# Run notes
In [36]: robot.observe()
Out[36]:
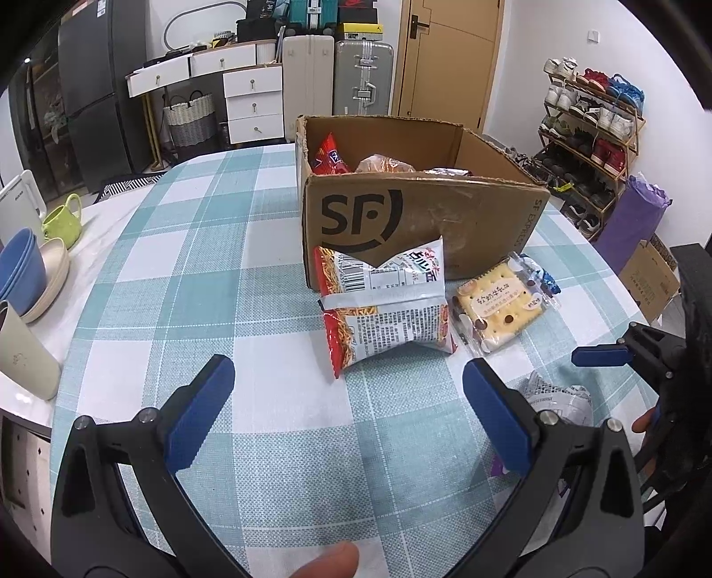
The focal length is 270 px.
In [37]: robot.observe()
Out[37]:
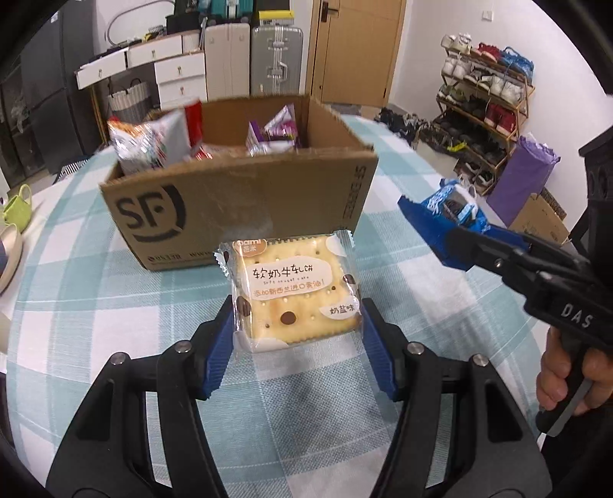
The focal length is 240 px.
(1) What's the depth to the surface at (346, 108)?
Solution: 246.3 cm
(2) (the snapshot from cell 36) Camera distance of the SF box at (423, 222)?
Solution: 22.5 cm
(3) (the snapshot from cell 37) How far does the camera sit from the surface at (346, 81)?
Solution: 236.0 cm
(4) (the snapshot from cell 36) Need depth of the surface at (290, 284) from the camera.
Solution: 28.4 cm
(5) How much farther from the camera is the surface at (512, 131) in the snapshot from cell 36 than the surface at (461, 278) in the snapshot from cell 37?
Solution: 205.2 cm
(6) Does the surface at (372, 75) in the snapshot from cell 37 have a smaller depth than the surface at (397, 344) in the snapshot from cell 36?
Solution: nope
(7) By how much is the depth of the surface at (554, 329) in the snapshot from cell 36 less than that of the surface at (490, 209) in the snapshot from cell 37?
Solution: 114.2 cm
